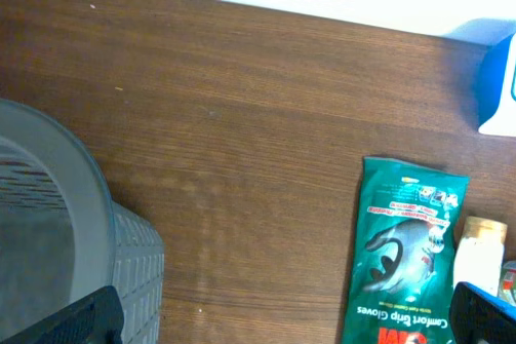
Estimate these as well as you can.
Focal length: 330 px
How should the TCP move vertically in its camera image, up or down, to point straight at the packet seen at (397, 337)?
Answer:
Down.
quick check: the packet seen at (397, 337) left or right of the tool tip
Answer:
Right.
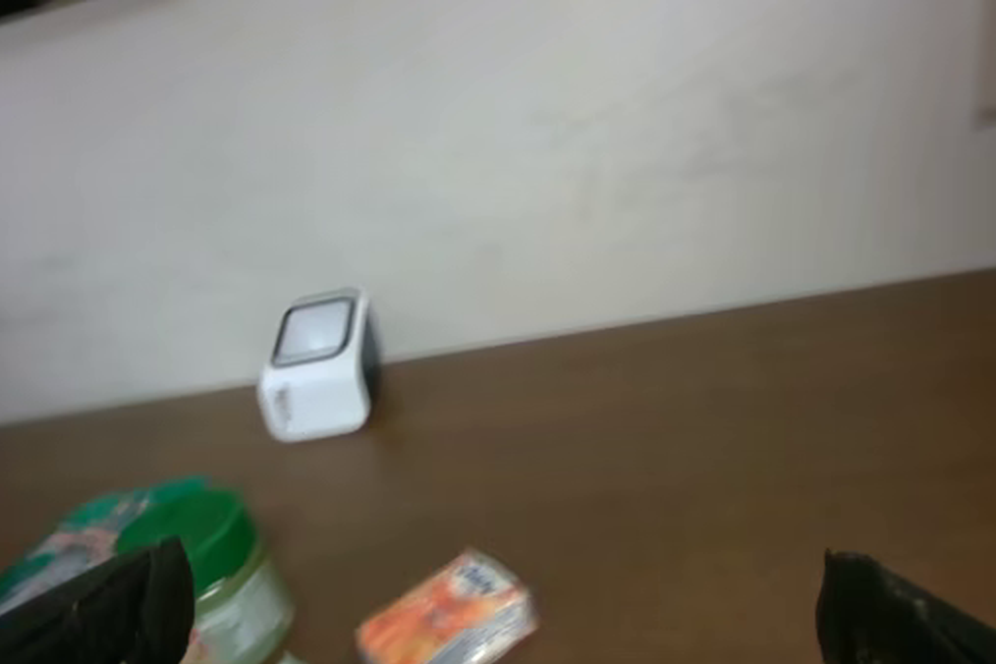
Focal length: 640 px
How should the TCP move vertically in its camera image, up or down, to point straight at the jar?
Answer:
Down.
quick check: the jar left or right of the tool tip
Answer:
Left.
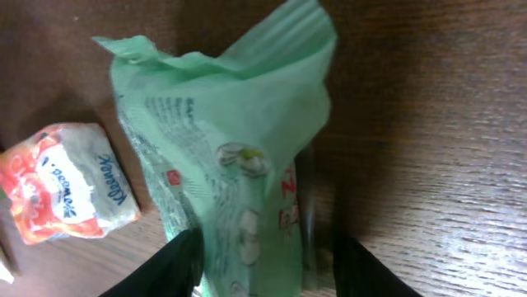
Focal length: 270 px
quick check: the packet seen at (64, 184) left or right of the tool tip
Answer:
Left.
